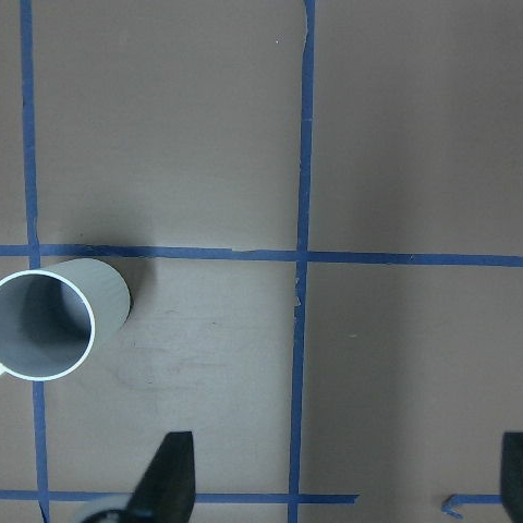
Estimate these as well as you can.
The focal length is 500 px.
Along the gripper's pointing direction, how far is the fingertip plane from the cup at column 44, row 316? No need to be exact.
The cup at column 44, row 316 is 28 cm ahead.
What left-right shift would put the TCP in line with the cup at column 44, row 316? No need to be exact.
For the cup at column 44, row 316: 24 cm to the left.
